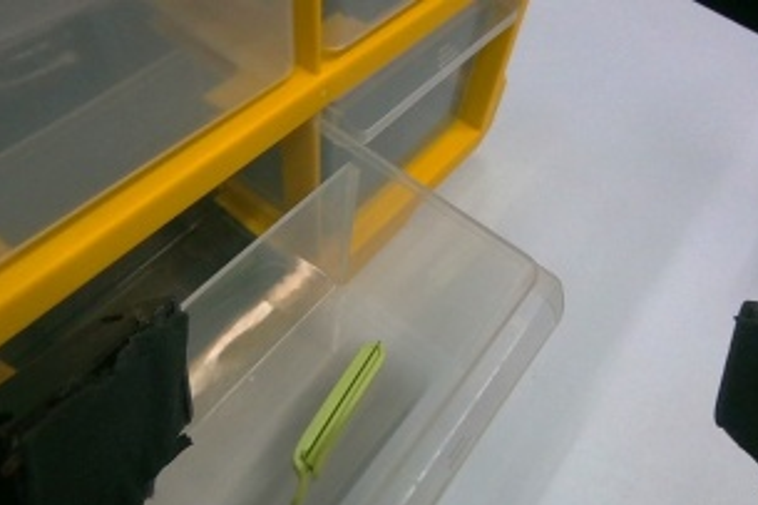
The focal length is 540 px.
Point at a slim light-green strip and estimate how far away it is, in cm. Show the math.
Pixel: (341, 411)
Edges: (296, 477), (375, 342)
Span in pixels = sqrt((375 - 296)^2 + (477 - 342)^2) = 156 px
True span ≈ 5.6 cm
Depth = focal length * true span / span in pixels = 540 * 5.6 / 156 = 19.4 cm
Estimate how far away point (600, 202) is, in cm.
31.0
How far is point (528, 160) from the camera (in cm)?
31.9
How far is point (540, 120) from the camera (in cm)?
33.8
